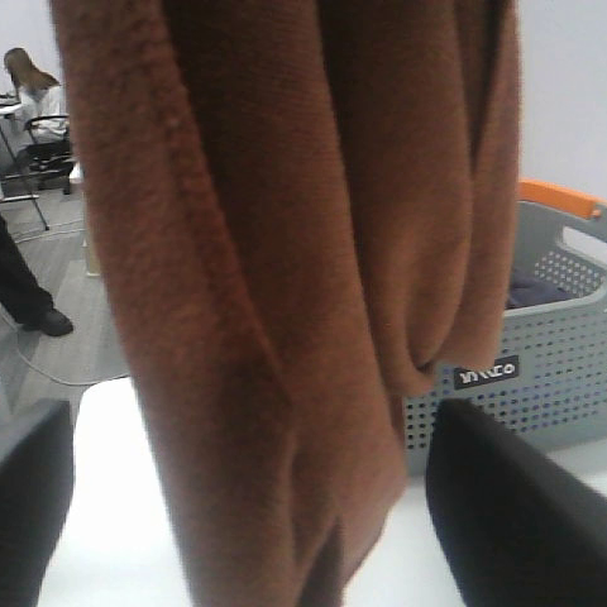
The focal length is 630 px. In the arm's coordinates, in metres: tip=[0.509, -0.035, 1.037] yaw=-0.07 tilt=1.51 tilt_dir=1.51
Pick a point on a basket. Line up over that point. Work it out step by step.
Basket: pixel (557, 329)
Where the gripper would land: below the picture
Error right in the picture ≈ 0.216 m
Error up in the picture ≈ 0.327 m
Picture right, in the arm's axes = (cos(yaw), sin(yaw)) = (cos(-0.07), sin(-0.07)) = (0.998, -0.070)
Picture up, in the arm's axes = (-sin(yaw), cos(yaw)) = (0.070, 0.998)
Move = error right · picture right + error up · picture up = 0.216 · (0.998, -0.070) + 0.327 · (0.070, 0.998) = (0.238, 0.311) m
Goal = tip + move = (0.509, -0.035) + (0.238, 0.311) = (0.747, 0.276) m
Length of the move = √(0.238² + 0.311²) = 0.392 m
Already lined up (within 0.02 m)? 0.392 ≥ 0.02, so no
